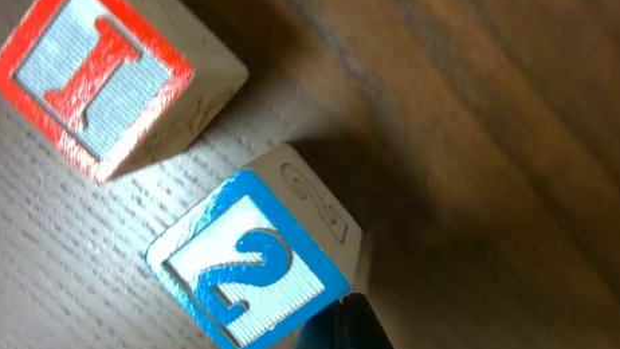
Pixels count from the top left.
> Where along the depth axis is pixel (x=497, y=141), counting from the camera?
Around 9.7 cm.
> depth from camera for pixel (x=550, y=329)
Pixel (x=550, y=329) sits about 10.4 cm away.
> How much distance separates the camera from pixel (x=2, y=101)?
I'd estimate 11.6 cm.
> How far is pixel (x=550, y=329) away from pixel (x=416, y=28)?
Looks like 8.0 cm.
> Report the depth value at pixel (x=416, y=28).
9.5 cm from the camera.
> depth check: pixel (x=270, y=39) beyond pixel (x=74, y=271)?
no
